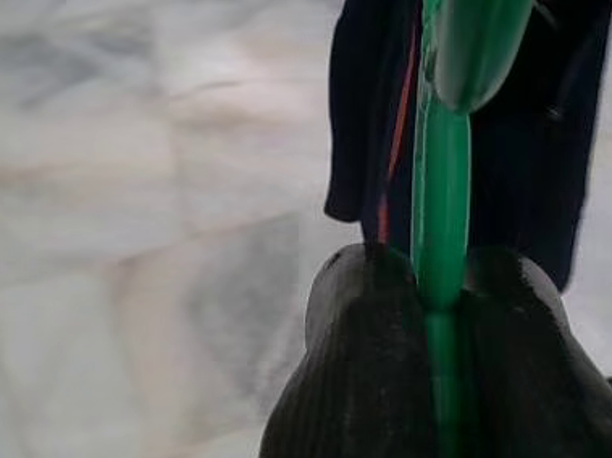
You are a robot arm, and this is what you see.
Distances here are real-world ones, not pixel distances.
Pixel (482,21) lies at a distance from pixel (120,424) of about 81.1 cm.
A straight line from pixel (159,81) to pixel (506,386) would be 87.8 cm long.
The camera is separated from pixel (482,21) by 5.9 cm.
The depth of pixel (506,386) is 6.1 cm.
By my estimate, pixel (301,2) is 89.5 cm from the camera.
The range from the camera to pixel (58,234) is 85.5 cm.
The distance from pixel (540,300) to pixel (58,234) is 85.2 cm.
